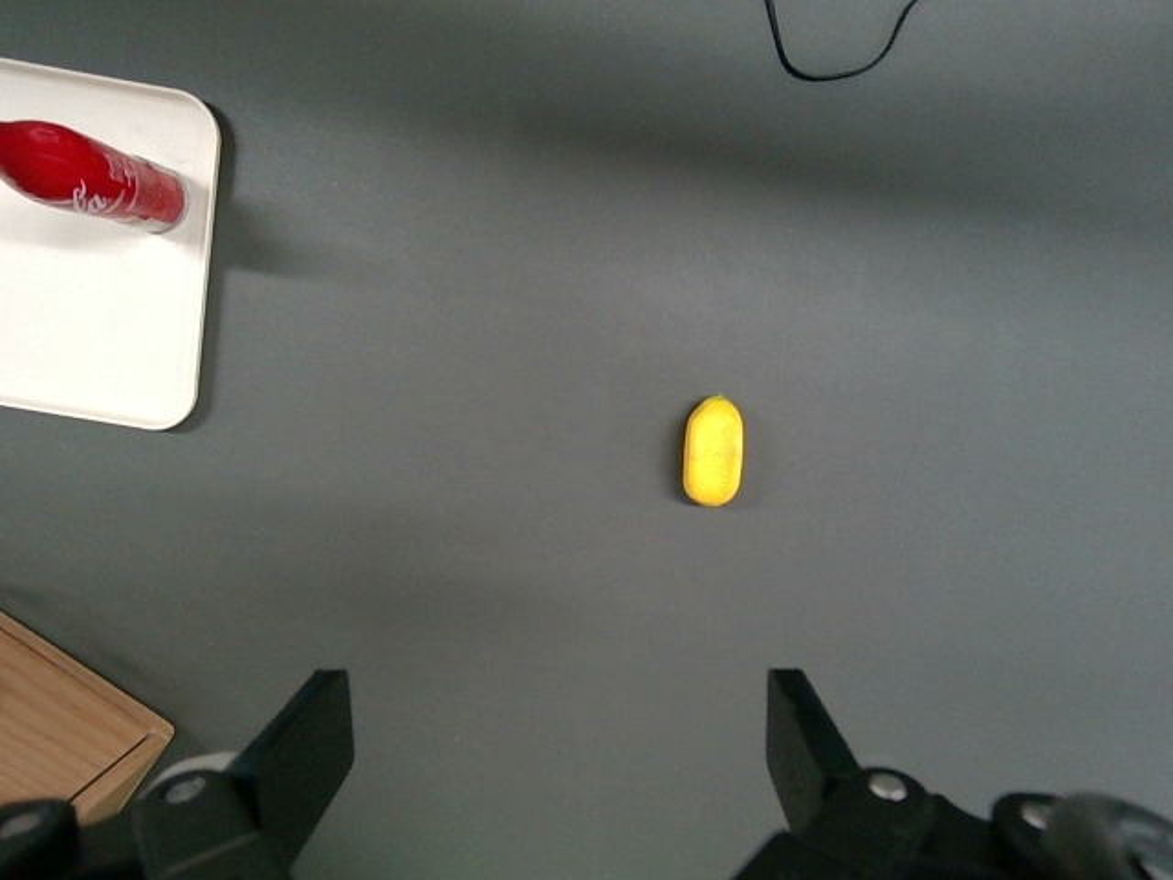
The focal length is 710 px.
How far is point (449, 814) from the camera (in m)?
0.640
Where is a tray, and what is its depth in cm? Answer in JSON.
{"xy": [103, 297], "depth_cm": 56.8}
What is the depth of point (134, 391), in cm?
57.8
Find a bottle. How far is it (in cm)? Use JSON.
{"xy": [50, 164], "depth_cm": 43.5}
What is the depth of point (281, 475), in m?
0.593
